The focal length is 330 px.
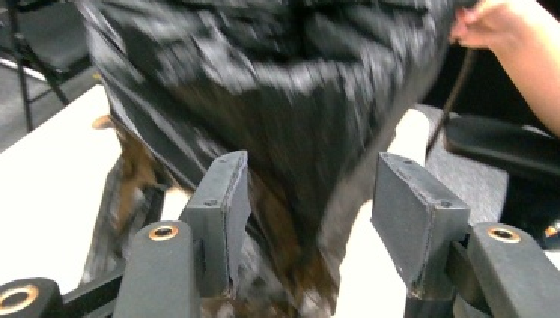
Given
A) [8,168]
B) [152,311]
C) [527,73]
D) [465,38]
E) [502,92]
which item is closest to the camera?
[152,311]

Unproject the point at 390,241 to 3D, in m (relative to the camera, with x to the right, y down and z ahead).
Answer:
(0.033, 0.024, 0.095)

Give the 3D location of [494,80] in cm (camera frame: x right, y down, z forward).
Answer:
(83.2, -30.4, 125.2)

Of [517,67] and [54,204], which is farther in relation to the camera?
[54,204]

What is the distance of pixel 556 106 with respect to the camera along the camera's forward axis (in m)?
0.380

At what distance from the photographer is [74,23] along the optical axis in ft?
4.037

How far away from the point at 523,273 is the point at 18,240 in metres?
0.505

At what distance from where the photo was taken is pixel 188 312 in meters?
0.051

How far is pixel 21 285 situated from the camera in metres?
0.057

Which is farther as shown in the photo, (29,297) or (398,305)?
(398,305)

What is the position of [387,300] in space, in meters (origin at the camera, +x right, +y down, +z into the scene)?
(0.120, 0.158, 0.359)

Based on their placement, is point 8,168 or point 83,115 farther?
point 83,115

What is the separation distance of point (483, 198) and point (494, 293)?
139.0cm

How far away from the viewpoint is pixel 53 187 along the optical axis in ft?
1.499

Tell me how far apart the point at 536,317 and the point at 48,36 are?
1.466 m

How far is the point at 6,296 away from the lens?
0.055 metres

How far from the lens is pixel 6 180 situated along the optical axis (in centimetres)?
46.3

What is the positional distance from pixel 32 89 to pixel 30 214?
1.499 metres

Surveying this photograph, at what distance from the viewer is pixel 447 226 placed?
74 millimetres

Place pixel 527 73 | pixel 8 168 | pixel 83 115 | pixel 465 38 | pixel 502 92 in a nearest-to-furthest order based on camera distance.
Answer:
pixel 465 38 → pixel 527 73 → pixel 8 168 → pixel 83 115 → pixel 502 92

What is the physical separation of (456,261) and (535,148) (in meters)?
0.485

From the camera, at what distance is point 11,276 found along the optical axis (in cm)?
36.8
